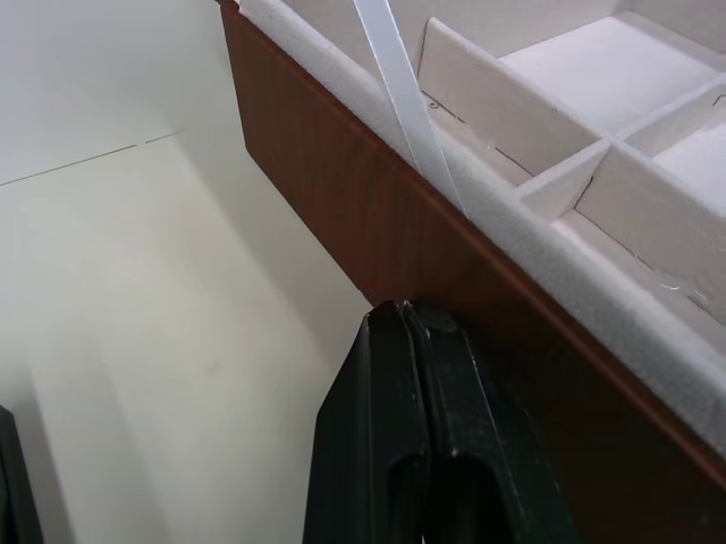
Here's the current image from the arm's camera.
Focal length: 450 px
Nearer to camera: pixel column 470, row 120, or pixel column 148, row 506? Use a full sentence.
Checking pixel column 470, row 120 against pixel column 148, row 506, the one with less depth is pixel column 148, row 506.
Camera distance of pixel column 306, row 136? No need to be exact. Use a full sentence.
From where the picture was taken, pixel column 306, row 136 is about 11 cm away.
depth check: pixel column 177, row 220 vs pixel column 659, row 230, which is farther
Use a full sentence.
Of pixel column 177, row 220 and pixel column 659, row 230, the one with the larger depth is pixel column 177, row 220.
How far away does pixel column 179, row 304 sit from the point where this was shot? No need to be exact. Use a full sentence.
The distance from the camera to pixel column 179, row 304 is 13 cm.
